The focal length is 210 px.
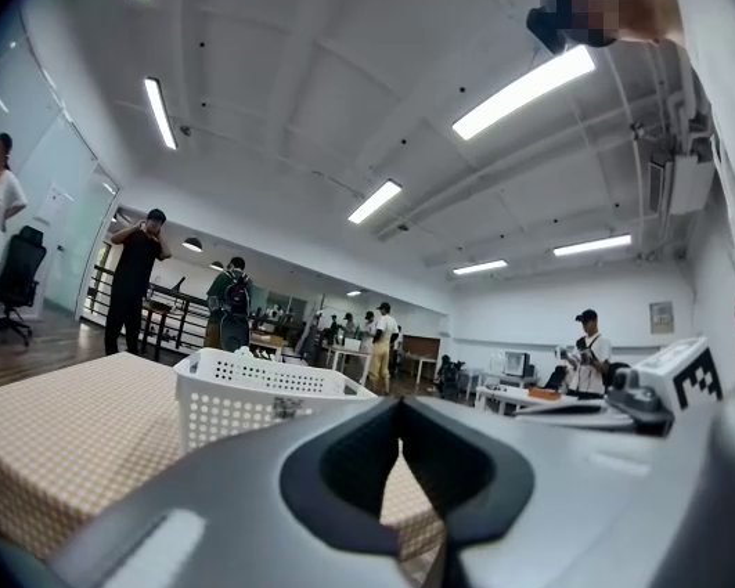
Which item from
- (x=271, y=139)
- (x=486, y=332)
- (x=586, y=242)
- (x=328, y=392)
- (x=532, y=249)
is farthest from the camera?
(x=486, y=332)

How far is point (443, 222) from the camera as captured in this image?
11.545 ft

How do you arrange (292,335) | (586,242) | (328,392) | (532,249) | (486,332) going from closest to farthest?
(328,392)
(586,242)
(532,249)
(486,332)
(292,335)

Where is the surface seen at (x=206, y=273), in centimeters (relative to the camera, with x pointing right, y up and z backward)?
(-465.7, 57.9, -536.8)

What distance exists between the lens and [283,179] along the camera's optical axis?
11.943ft

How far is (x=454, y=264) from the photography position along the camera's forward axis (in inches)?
186.44

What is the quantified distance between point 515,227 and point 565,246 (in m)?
0.930

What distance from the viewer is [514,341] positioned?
390.0 cm

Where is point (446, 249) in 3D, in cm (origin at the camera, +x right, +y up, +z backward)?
(176.0, 100.5, -441.2)

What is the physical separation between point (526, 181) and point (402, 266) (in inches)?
121.38

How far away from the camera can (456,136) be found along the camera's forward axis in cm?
198.6

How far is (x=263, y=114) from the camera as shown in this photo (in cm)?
226.7

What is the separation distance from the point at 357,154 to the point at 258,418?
3353 mm

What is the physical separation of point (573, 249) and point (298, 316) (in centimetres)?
625.9

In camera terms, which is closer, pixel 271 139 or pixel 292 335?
pixel 271 139

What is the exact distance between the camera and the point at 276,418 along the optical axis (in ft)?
0.898

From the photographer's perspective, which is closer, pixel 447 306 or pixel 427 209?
pixel 427 209

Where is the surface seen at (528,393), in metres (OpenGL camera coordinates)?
(1.396, -0.903, -1.430)

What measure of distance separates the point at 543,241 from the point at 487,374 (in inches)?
110.08

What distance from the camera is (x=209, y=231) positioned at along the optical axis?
306.0cm

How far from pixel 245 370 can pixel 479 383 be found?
430.0 cm

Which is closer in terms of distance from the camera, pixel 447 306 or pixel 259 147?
pixel 259 147

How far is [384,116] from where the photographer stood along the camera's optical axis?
2.096 metres
